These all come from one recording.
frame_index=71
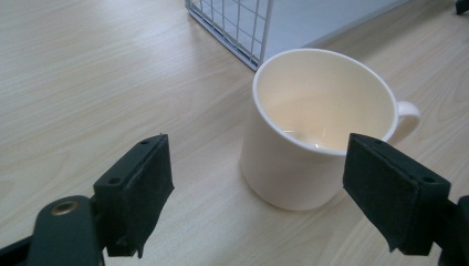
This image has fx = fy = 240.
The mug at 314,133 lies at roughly 20 centimetres from the camera.
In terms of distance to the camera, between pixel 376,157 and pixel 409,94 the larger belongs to pixel 409,94.
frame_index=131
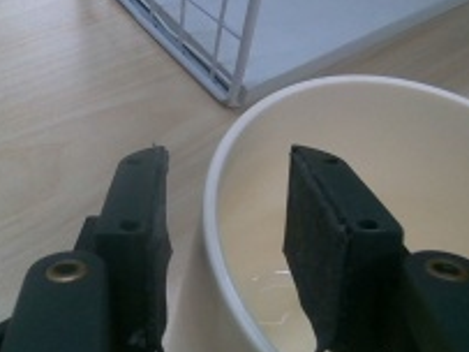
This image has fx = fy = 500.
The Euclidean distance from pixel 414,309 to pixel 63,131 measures 18 centimetres.
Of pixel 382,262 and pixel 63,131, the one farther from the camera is pixel 63,131.
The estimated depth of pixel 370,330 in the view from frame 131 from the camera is 8 centimetres.
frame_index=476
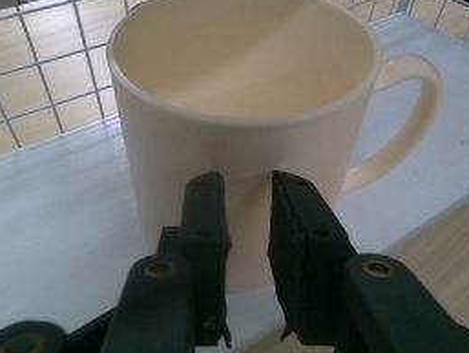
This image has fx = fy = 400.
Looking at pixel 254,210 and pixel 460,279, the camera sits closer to pixel 254,210.
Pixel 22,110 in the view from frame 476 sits 26 centimetres from the camera.
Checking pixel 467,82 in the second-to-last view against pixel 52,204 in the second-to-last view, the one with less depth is pixel 52,204 in the second-to-last view.
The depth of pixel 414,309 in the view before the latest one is 7 centimetres.
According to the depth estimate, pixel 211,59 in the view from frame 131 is 23 centimetres from the camera.
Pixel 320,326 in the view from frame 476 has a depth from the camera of 8 centimetres.
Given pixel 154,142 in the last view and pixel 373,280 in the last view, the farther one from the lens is pixel 154,142 in the last view.
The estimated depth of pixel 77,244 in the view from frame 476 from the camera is 17 centimetres.
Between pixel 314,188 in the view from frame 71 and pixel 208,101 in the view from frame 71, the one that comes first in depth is pixel 314,188 in the view from frame 71.
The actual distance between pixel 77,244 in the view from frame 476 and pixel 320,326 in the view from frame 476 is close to 13 centimetres.
